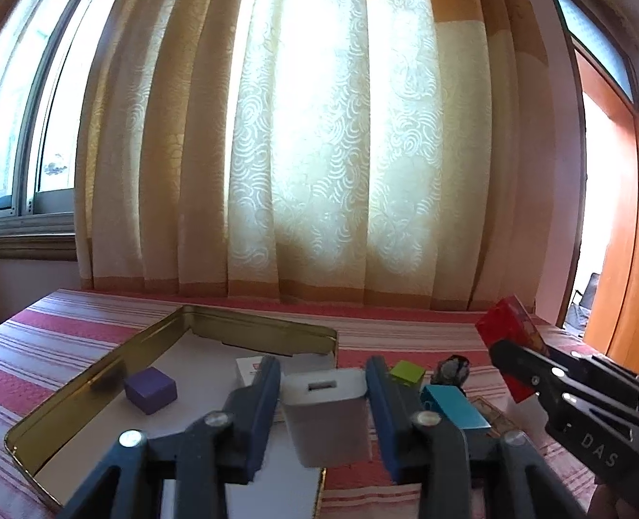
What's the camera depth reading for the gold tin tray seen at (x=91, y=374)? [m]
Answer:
0.173 m
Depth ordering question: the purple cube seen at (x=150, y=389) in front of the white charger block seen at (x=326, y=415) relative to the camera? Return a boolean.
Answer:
false
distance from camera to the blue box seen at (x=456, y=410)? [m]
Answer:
0.191 m
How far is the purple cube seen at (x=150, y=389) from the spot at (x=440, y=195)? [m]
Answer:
0.542 m
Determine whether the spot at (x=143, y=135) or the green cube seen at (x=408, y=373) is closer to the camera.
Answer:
the green cube seen at (x=408, y=373)
